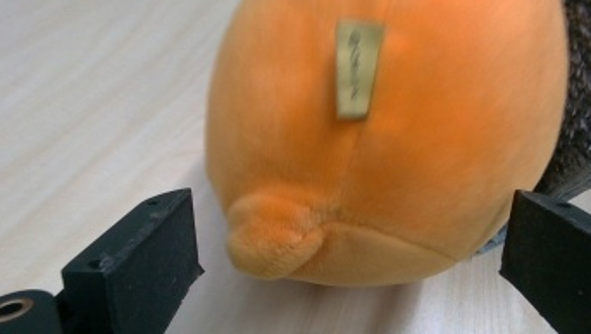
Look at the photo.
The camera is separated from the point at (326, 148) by 9.6 centimetres.
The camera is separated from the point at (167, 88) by 24.3 centimetres.
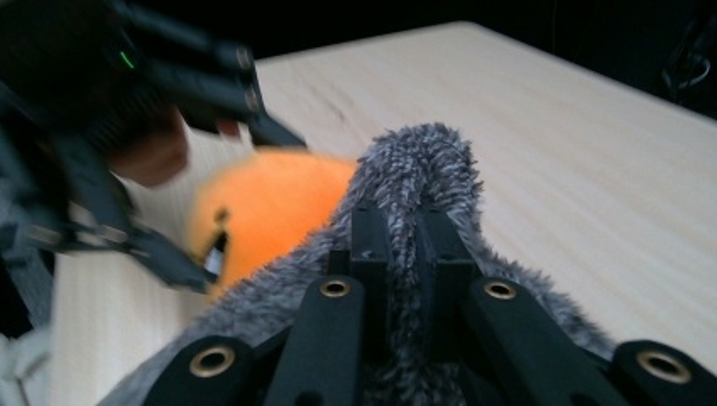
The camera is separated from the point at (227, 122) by 16.7 centimetres.
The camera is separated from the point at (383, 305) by 7.2 centimetres.
